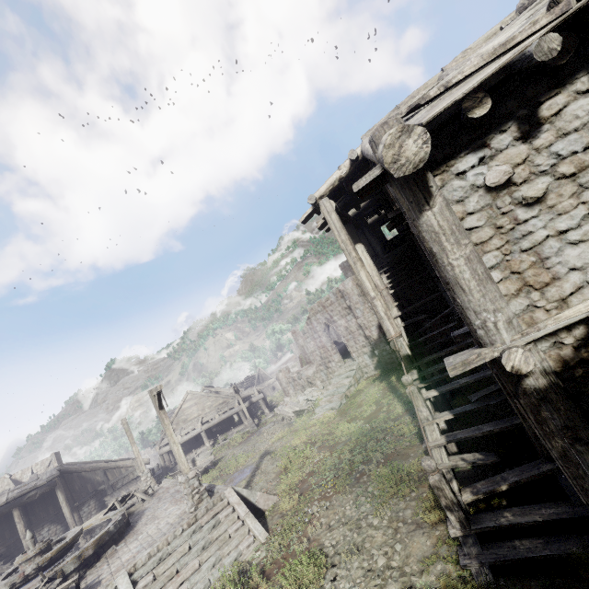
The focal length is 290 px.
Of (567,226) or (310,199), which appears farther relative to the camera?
(310,199)

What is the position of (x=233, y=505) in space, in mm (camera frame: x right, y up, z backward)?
(-2221, -7665, -10688)

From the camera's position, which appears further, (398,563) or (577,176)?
(398,563)

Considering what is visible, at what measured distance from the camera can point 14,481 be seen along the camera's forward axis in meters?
38.2

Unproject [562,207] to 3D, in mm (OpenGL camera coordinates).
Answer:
(3187, 1033, -3498)

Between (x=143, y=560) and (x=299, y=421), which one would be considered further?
(x=299, y=421)

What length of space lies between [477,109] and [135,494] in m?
21.5

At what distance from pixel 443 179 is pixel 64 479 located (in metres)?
31.8

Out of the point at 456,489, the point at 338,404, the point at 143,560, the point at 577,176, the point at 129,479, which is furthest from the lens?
the point at 129,479

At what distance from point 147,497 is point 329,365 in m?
16.0

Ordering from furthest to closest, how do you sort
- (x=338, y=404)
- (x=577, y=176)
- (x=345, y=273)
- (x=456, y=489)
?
1. (x=345, y=273)
2. (x=338, y=404)
3. (x=456, y=489)
4. (x=577, y=176)

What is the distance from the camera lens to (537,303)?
355 centimetres

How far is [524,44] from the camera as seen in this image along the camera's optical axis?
129 inches

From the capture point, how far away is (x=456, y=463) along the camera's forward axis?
21.3ft

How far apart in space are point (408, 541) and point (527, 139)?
8.12 m

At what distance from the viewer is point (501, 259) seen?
373 cm

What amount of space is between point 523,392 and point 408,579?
5048mm

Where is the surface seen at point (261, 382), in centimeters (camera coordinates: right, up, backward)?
(-697, -1875, -6281)

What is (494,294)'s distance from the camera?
3684 mm

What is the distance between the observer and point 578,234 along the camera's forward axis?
3426mm

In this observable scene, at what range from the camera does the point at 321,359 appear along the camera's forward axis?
89.0 ft

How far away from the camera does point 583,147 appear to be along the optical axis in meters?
3.43

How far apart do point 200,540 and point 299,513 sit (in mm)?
3383
